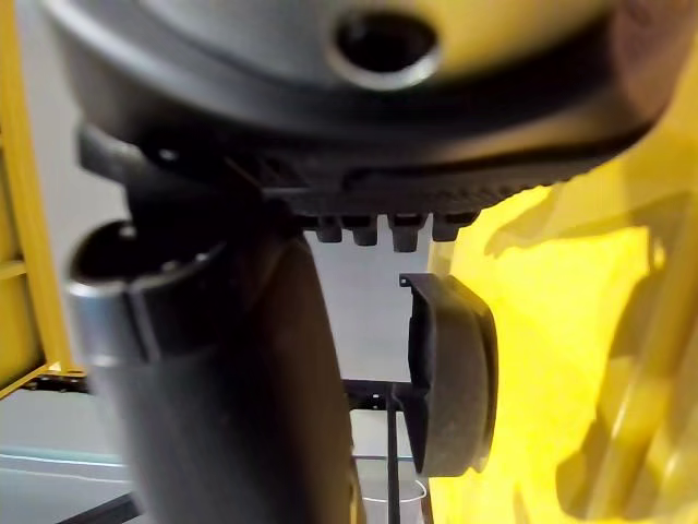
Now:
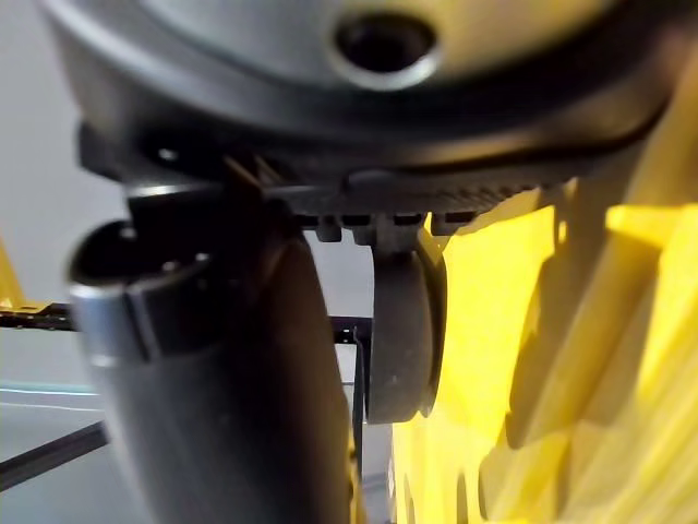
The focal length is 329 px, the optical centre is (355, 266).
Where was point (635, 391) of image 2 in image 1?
out of view
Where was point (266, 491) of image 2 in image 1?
on the gripper
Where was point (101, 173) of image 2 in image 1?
on the gripper
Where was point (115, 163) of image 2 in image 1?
on the gripper
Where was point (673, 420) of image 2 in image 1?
out of view
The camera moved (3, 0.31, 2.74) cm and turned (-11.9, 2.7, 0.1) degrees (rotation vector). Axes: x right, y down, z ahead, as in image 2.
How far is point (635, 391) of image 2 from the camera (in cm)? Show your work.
Same point in image 1: out of view, so can't triangulate
Depth by eye ≈ 8.2 cm
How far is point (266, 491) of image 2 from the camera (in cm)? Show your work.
Same point in image 1: it moves with the camera, so can't triangulate
Depth by eye ≈ 6.9 cm
